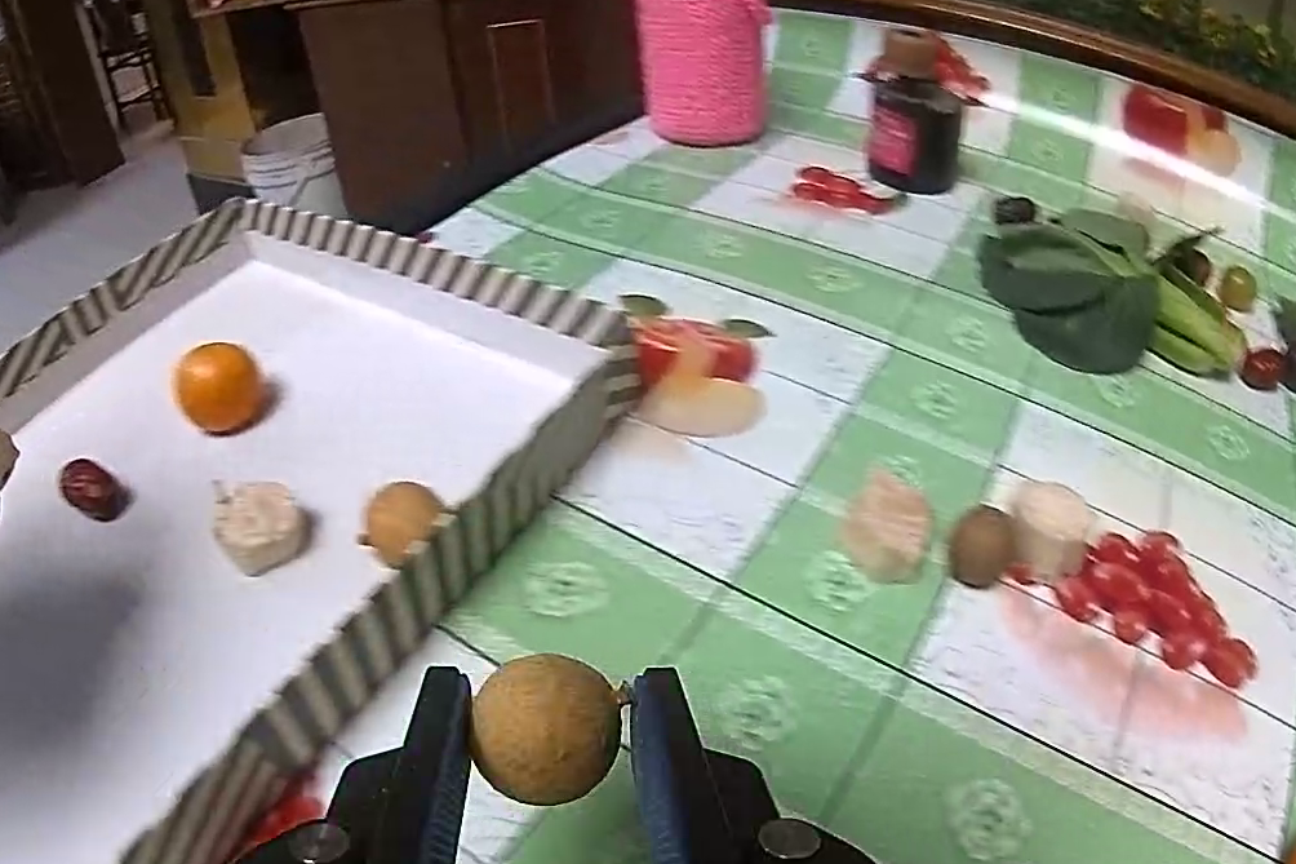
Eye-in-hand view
Query: From the camera's point of view, which is nearer: the small brown fruit at (549, 726) or the orange at (218, 388)?
Result: small brown fruit
Query: With the gripper opened to 0.4 inches, will the small brown fruit at (549, 726) fit between the fingers? Return a boolean.
Result: False
Query: How far is it from the orange at (218, 388) over to the small brown fruit at (549, 726)? In inches, please. A rough figure will do. Leave out the unit.
Result: 9
